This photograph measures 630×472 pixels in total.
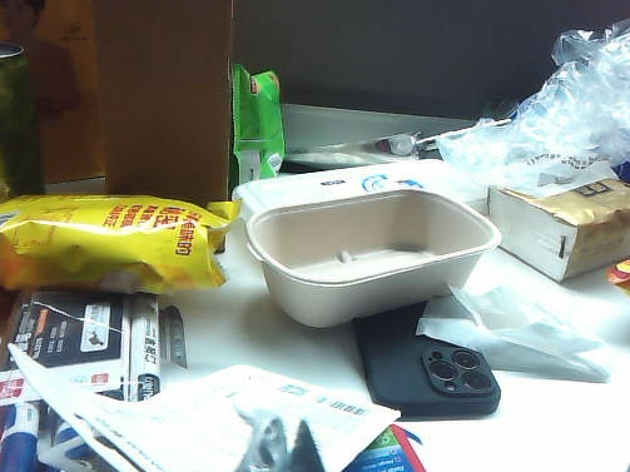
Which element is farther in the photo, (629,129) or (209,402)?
(629,129)

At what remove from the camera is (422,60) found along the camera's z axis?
700mm

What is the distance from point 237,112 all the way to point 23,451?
0.35 meters

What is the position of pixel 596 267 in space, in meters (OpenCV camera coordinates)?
(0.248, 0.028, 0.493)

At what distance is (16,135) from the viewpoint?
448 millimetres

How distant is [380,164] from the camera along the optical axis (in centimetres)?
61.0

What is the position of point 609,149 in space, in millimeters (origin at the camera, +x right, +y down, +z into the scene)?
(259, -76, 489)

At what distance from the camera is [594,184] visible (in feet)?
1.69

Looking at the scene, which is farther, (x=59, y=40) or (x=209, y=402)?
(x=59, y=40)

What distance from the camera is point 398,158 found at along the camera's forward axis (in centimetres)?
62.2

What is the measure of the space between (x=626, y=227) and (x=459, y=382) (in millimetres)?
248

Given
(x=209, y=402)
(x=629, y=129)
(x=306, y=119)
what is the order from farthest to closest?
(x=306, y=119)
(x=629, y=129)
(x=209, y=402)

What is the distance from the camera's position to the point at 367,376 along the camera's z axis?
355 millimetres

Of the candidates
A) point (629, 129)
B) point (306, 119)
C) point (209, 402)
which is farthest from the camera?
point (306, 119)

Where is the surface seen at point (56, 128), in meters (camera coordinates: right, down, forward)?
(-0.239, -0.100, 0.539)

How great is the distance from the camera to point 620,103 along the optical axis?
0.48m

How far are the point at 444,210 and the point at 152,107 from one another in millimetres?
243

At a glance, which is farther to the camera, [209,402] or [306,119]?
[306,119]

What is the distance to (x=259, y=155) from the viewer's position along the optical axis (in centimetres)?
55.5

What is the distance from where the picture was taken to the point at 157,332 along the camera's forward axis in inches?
13.39

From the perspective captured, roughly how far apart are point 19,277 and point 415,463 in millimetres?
255

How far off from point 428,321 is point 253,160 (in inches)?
9.69

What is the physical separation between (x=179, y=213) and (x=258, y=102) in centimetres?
19.8
